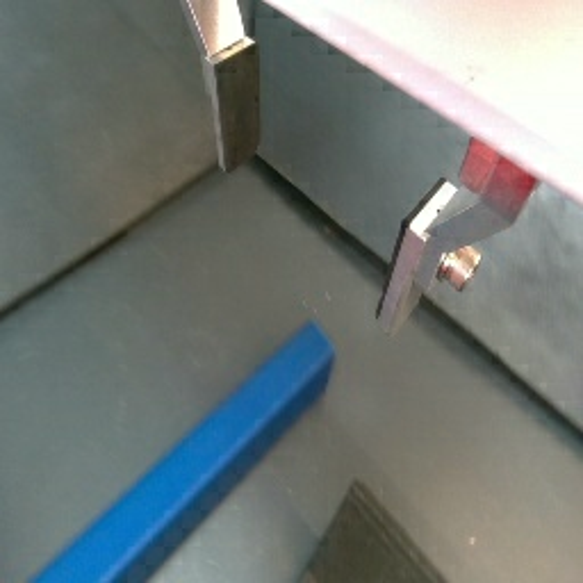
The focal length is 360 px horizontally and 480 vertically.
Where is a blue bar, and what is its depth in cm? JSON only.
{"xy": [130, 540], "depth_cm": 14.1}
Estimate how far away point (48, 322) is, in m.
0.225
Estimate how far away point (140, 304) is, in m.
0.237
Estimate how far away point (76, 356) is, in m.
0.215
